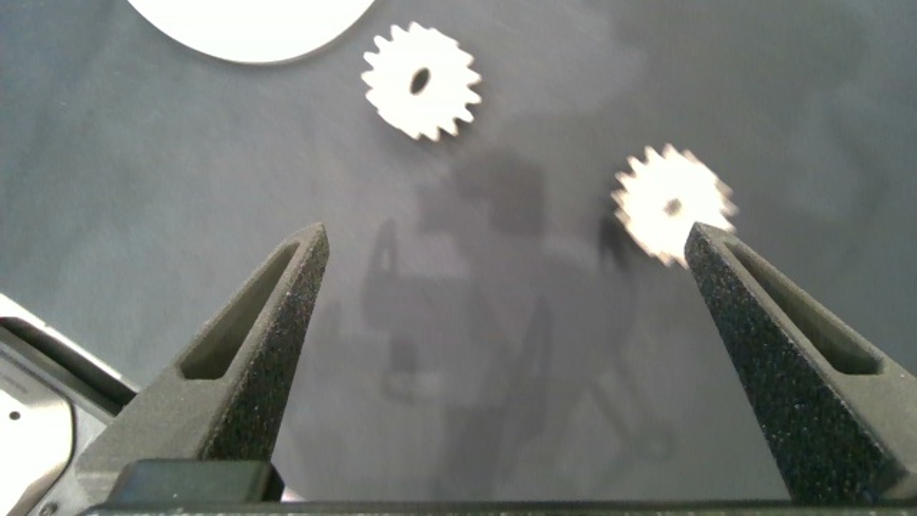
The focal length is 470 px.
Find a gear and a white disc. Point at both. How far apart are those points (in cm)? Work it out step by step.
Gear: pixel (421, 78), depth ≈ 19.6 cm
White disc: pixel (244, 30), depth ≈ 21.3 cm
Difference across the image ≈ 8.8 cm
Depth difference = 21.3 − 19.6 = 1.7 cm
Straight-line distance = √(difference across the image² + depth difference²) = √(8.8² + 1.7²) = 9.0 cm
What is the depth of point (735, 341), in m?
0.101
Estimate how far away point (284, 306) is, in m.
0.095
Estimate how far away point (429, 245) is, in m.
0.231
